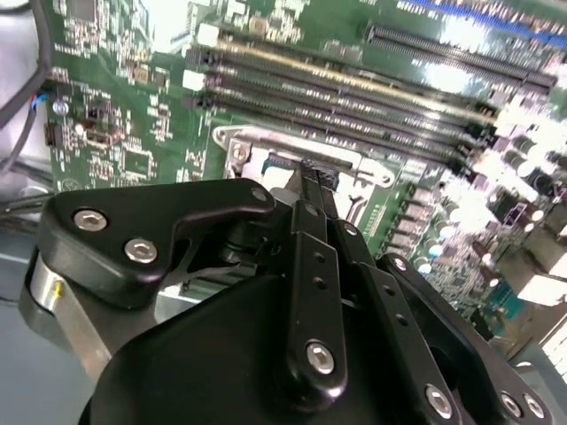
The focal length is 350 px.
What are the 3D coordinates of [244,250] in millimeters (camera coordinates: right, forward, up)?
(-12, 108, -12)

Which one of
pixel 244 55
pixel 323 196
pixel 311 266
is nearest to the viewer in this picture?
pixel 311 266

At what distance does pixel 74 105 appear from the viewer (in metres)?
0.188

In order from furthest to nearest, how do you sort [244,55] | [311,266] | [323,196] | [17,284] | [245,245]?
1. [17,284]
2. [244,55]
3. [323,196]
4. [245,245]
5. [311,266]

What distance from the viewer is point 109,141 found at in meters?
0.184

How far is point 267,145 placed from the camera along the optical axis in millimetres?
188

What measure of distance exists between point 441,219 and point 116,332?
191mm

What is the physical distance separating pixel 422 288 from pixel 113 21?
0.584ft

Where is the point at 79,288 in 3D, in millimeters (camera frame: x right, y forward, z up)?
(-40, 69, -15)

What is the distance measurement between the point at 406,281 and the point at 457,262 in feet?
0.444

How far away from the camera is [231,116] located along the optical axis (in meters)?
0.185

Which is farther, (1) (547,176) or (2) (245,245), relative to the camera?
(1) (547,176)

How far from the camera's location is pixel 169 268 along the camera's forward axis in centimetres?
7.3

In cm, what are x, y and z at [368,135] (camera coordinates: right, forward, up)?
(4.5, 18.3, 3.9)

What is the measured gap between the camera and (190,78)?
15.9 cm

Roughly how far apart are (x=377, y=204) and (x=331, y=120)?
5.8 cm

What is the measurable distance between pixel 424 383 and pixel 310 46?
149 mm

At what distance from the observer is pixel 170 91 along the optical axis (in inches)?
7.11

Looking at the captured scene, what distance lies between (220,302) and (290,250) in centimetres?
2.7

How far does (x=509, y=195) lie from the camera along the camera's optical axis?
0.644ft

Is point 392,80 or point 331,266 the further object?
point 392,80

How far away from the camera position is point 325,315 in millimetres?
72

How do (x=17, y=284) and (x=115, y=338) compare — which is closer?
(x=115, y=338)
